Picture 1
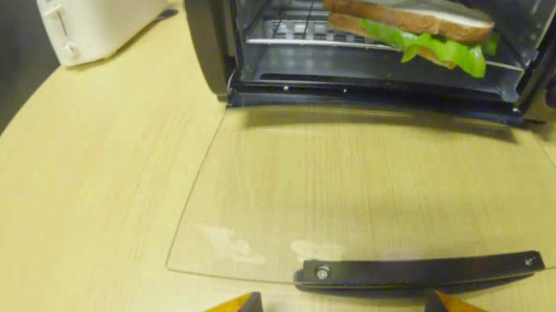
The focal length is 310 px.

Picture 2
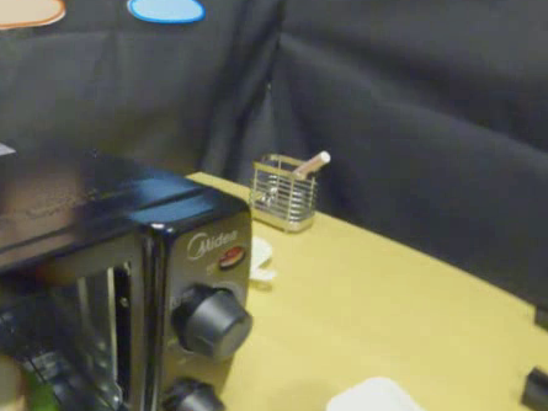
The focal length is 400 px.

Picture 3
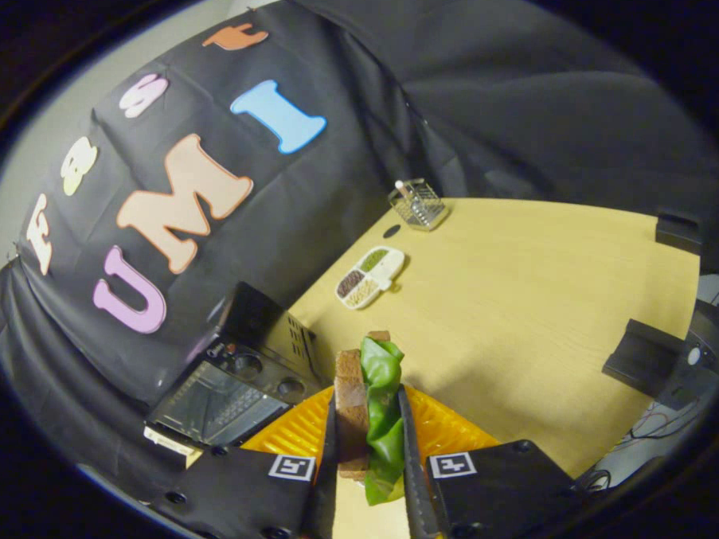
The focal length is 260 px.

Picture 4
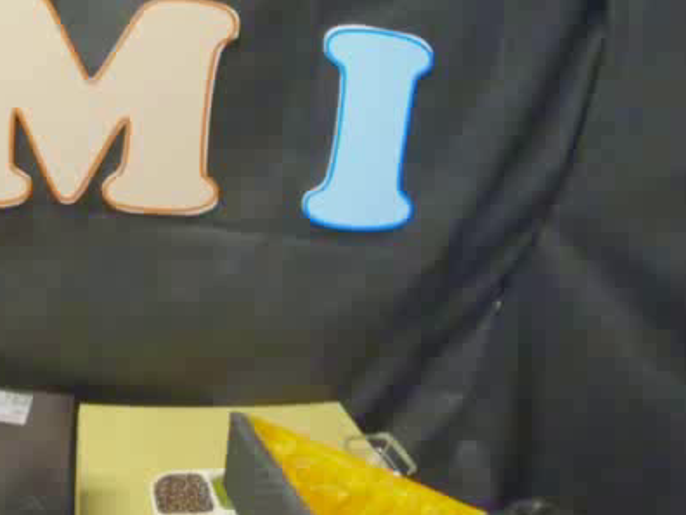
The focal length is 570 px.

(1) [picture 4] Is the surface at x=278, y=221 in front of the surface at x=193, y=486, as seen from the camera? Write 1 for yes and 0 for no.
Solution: 0
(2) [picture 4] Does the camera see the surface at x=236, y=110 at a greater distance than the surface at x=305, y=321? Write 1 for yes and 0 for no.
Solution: 0
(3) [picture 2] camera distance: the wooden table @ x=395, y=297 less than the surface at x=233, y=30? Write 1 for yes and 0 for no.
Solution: 1
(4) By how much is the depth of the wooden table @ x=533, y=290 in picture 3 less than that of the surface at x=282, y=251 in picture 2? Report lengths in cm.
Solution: 27.9 cm.
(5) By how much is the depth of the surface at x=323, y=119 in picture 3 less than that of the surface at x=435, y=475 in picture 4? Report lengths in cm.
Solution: 48.4 cm.
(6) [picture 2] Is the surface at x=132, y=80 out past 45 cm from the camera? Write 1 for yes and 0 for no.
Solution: 1
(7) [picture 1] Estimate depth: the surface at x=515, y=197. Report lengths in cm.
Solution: 18.0 cm.
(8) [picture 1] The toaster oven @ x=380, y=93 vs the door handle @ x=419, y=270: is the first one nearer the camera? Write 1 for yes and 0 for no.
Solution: 0
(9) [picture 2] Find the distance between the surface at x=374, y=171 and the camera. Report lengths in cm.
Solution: 97.6 cm.
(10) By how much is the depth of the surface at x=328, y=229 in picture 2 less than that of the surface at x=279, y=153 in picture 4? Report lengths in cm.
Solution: 13.0 cm.
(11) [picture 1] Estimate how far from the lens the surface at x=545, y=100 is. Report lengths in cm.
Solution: 19.1 cm.
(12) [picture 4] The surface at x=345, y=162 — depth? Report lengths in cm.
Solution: 76.8 cm.
